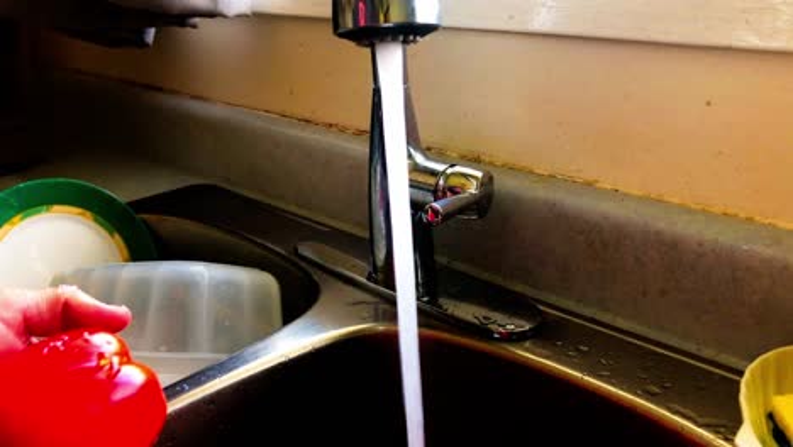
The faucet handle lever near (460, 195) lies at roughly 0.90 m from the camera.
